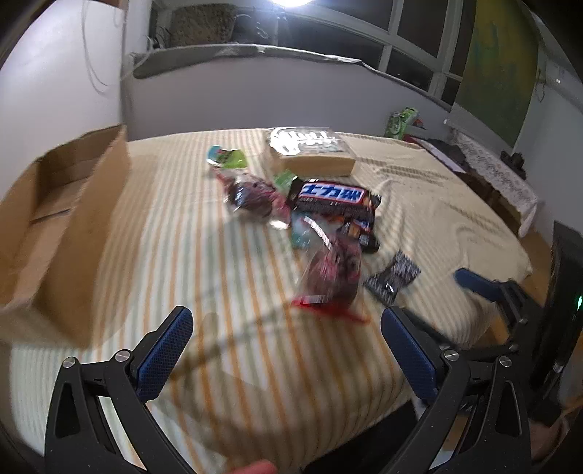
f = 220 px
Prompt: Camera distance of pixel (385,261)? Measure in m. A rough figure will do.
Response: 0.18m

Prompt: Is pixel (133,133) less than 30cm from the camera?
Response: no

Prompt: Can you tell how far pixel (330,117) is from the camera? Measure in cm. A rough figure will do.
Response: 78cm

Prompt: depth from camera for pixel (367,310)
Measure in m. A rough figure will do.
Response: 0.15m

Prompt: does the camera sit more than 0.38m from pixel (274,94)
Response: yes

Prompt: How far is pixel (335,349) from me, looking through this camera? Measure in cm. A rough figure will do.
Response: 12cm

